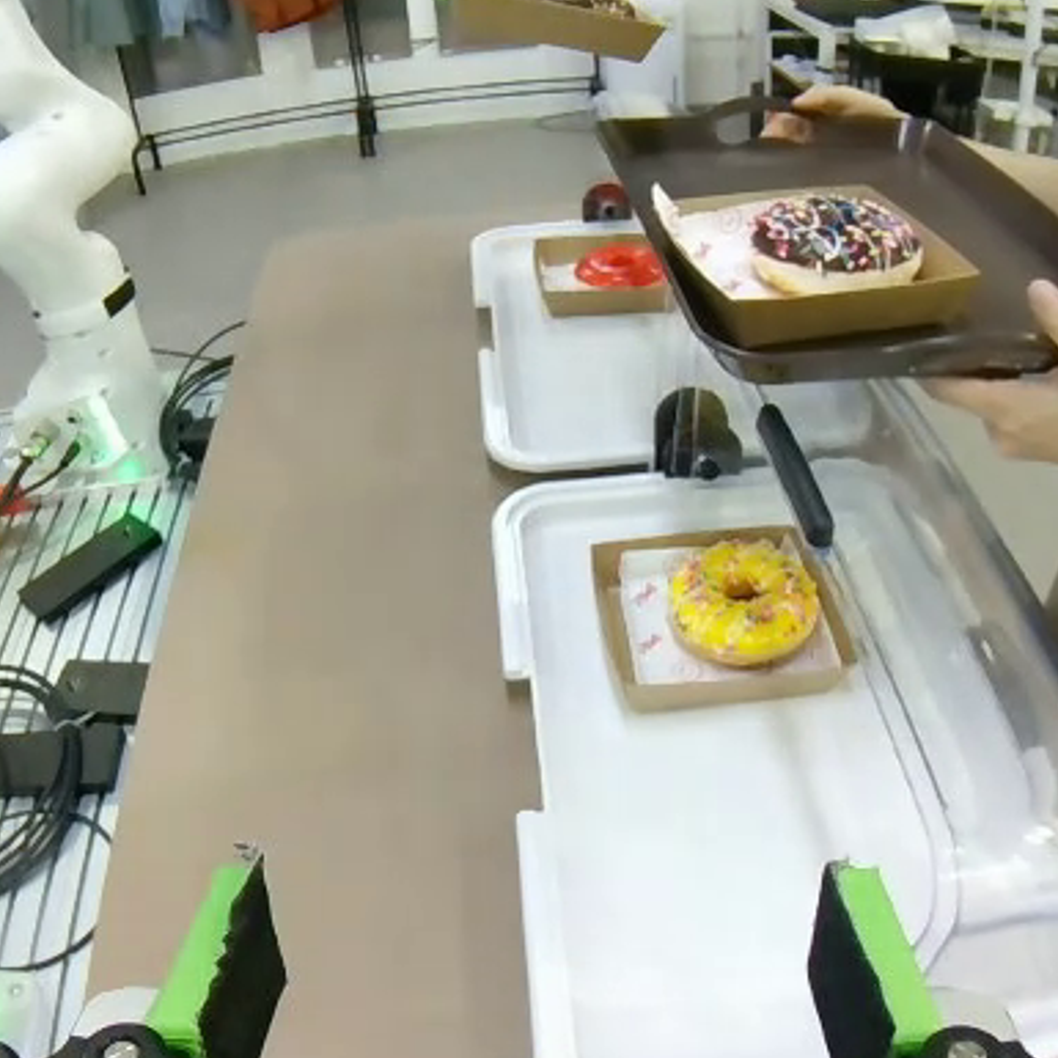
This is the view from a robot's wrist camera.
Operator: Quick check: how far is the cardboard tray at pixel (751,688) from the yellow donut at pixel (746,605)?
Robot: 5.4 centimeters
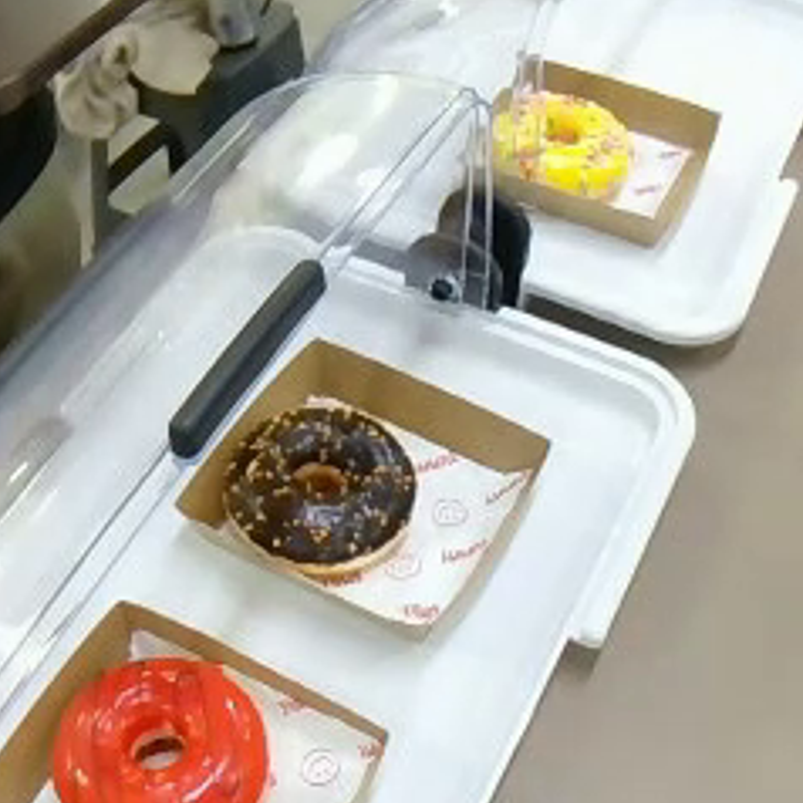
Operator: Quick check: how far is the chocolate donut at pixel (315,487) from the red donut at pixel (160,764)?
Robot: 15.8 centimeters
